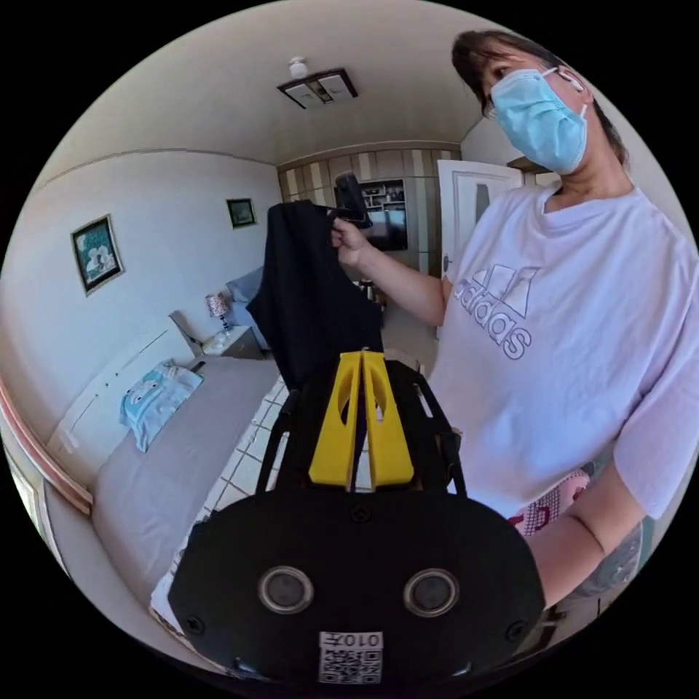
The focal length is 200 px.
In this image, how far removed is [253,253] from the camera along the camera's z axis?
9.054 ft

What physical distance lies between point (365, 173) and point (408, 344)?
3178mm

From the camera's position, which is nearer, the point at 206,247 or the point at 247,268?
the point at 206,247

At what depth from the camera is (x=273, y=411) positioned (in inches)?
44.70

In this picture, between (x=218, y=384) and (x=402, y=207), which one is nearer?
(x=218, y=384)

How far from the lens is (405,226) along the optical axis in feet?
10.73

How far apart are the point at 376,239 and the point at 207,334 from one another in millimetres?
3297

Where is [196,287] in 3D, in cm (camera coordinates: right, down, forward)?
(-183.1, -79.1, 190.6)

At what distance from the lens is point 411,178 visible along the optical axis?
2.66m

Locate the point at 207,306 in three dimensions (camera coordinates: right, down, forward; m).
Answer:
(-1.761, -0.597, 2.070)

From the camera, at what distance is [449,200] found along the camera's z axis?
154.5cm

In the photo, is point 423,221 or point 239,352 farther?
point 423,221

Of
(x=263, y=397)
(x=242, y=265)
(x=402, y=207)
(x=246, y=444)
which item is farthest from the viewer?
(x=402, y=207)

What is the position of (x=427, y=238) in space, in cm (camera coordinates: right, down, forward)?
(135.3, -214.1, 324.8)

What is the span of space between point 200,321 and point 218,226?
129.8 centimetres

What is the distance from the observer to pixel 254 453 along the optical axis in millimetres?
913

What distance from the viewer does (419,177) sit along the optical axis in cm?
261.4

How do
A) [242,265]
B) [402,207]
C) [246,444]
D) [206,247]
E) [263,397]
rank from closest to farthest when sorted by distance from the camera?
[246,444] → [263,397] → [206,247] → [242,265] → [402,207]

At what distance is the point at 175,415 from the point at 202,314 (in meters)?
1.32

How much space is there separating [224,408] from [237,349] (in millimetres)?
1119

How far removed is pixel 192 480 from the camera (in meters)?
0.77

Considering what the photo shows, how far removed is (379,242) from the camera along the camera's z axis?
3568mm

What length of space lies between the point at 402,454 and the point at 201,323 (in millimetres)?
2701
